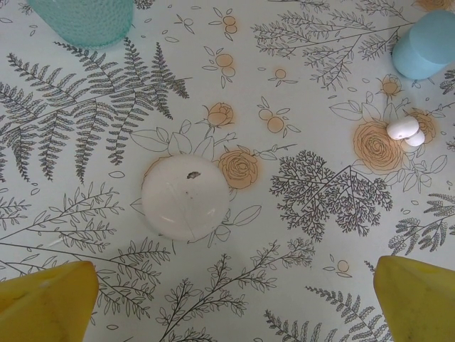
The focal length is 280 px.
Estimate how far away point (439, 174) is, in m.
0.20
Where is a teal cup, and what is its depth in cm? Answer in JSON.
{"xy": [85, 18], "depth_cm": 16.0}
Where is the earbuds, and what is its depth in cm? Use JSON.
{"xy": [403, 128], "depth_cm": 19.3}
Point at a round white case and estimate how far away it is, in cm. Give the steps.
Pixel: (186, 197)
Edge pixels: (141, 197), (229, 197)
Size in pixels = 229 − 141 = 88 px
True size ≈ 4.9 cm
Distance = focal length × true size ÷ size in pixels = 280 × 4.9 ÷ 88 = 15.6 cm
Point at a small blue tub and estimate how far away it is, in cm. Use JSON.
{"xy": [425, 44], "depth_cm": 20.2}
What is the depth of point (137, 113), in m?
0.18
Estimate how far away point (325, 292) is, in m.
0.17
